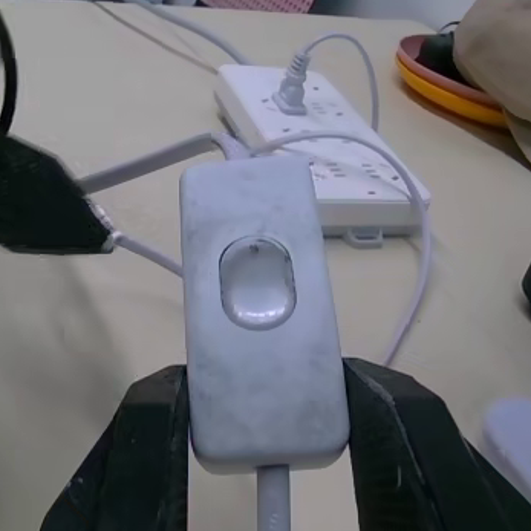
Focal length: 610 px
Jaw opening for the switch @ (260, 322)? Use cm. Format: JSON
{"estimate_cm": 2.3}
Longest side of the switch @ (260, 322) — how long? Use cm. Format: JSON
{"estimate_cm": 5.2}
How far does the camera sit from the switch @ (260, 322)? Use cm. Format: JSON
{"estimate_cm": 9.4}
